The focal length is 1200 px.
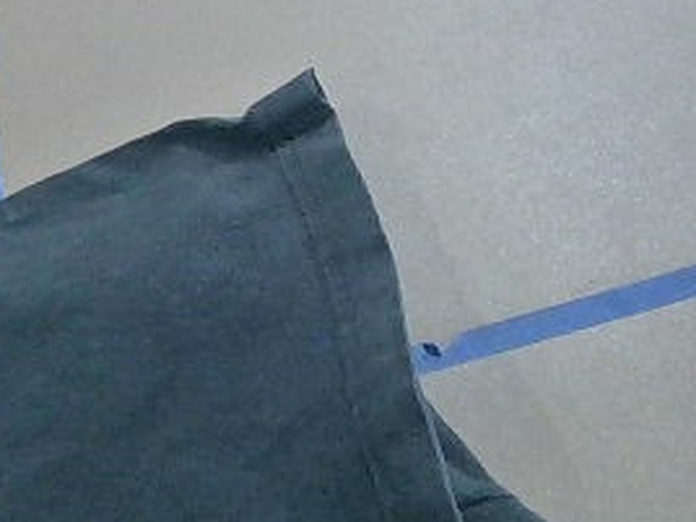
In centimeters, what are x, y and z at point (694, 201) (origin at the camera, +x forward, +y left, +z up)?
(37.3, -10.5, 1.8)

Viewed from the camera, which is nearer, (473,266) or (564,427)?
(564,427)

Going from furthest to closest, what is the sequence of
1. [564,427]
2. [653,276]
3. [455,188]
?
1. [455,188]
2. [653,276]
3. [564,427]

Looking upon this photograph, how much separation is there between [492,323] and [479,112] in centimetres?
8.1

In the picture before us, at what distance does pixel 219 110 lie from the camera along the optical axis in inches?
16.64

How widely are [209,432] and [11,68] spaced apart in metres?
0.18

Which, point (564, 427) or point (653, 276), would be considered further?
point (653, 276)

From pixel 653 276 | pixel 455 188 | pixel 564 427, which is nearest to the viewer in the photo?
pixel 564 427

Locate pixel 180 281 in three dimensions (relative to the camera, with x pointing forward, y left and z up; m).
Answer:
(0.377, 0.053, -0.007)

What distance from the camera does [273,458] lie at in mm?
341

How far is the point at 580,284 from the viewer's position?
36.3 centimetres

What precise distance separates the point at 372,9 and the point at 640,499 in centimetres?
20.5

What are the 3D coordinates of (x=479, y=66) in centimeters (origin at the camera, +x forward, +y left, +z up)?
(41.6, -4.4, 6.6)

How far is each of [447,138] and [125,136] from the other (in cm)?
11.3

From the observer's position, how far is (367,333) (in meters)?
0.36

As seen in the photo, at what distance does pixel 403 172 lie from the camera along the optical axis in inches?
15.58

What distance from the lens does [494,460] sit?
336mm

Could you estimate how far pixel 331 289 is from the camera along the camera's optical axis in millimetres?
369

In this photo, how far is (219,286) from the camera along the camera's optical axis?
0.38m

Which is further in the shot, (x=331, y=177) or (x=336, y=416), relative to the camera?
(x=331, y=177)

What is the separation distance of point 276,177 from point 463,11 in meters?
0.10

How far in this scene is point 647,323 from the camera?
353 millimetres
